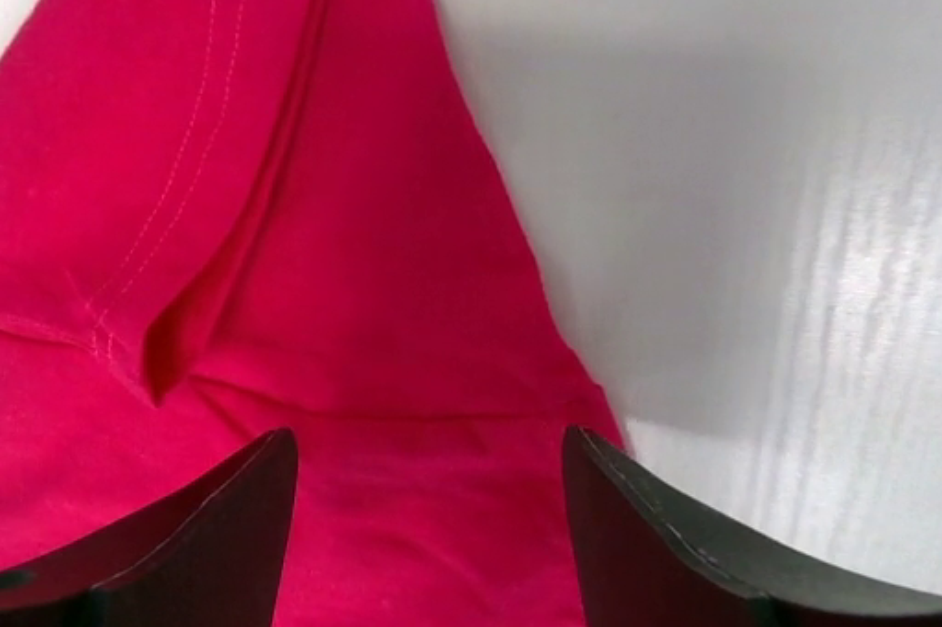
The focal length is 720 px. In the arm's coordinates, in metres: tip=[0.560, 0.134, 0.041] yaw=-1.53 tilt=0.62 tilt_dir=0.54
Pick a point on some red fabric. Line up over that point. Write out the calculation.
Red fabric: pixel (212, 219)
Spot straight below the gripper: (460, 400)
Offset right in the image ≈ -0.057 m
Offset up in the image ≈ 0.041 m
Image right, in the arm's axes = (cos(yaw), sin(yaw)) = (cos(-1.53), sin(-1.53)) = (0.041, -0.999)
Image up, in the arm's axes = (-sin(yaw), cos(yaw)) = (0.999, 0.041)
Move = offset right · image right + offset up · image up = -0.057 · (0.041, -0.999) + 0.041 · (0.999, 0.041) = (0.039, 0.059) m
New position = tip + move = (0.560, 0.134) + (0.039, 0.059) = (0.599, 0.193) m
Length of the move = √(0.039² + 0.059²) = 0.071 m
Lined up before moving (within 0.02 m)? 0.071 ≥ 0.02, so no
